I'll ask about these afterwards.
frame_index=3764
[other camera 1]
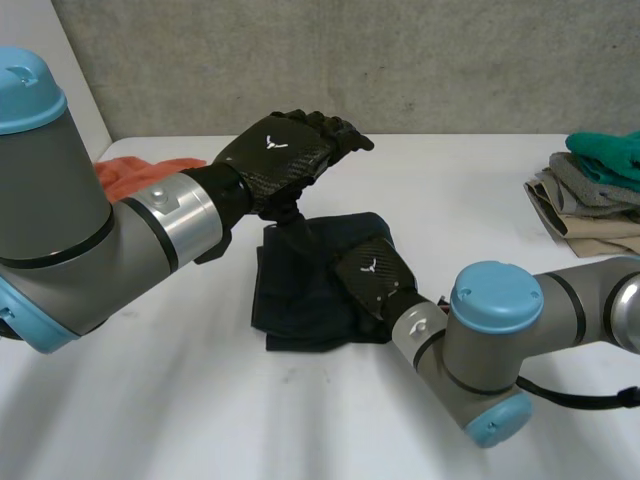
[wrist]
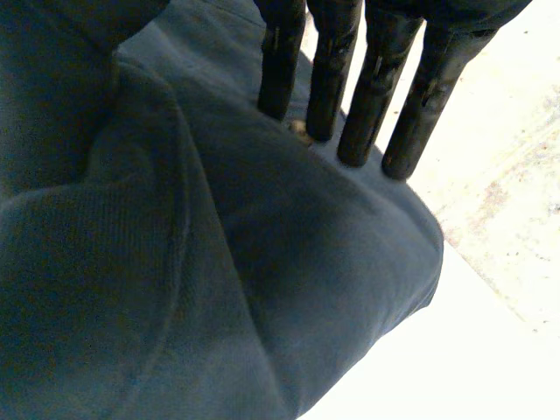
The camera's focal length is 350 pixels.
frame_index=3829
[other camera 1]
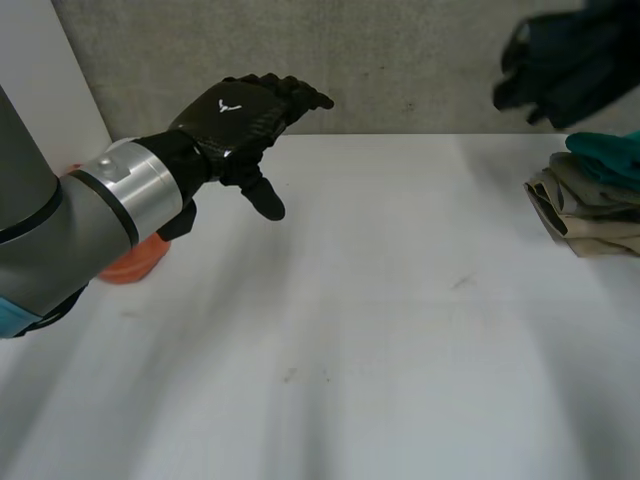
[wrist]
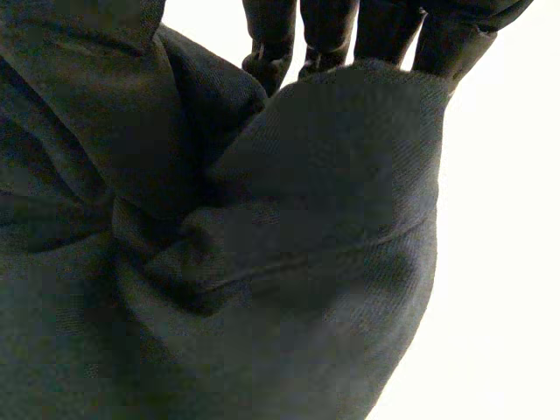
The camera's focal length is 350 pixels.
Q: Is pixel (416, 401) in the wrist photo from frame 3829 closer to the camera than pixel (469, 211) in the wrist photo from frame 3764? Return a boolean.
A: true
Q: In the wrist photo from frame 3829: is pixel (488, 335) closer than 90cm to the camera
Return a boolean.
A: true
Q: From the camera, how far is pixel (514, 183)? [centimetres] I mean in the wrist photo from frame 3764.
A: 54.0cm
